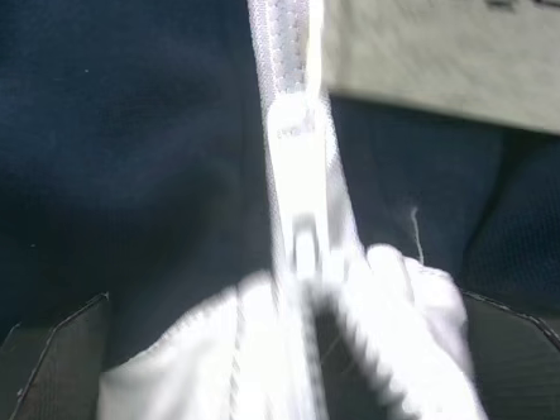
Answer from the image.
the white zipper slider depth from viewpoint (mm)	94
object length the white zipper slider (mm)	36
